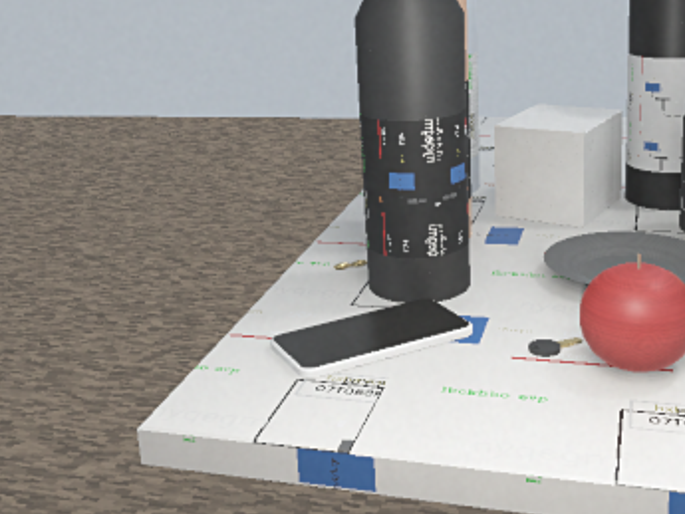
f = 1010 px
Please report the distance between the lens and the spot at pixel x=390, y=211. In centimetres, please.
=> I'd estimate 82.2 centimetres.
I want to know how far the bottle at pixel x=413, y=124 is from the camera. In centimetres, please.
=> 79.0 centimetres or so.
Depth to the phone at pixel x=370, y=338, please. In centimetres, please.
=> The camera is 76.5 centimetres from the phone at pixel x=370, y=338.
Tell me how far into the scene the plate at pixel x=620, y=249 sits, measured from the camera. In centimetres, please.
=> 91.5 centimetres or so.
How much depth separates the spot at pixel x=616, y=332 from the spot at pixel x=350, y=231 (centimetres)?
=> It's 35.0 centimetres deeper.
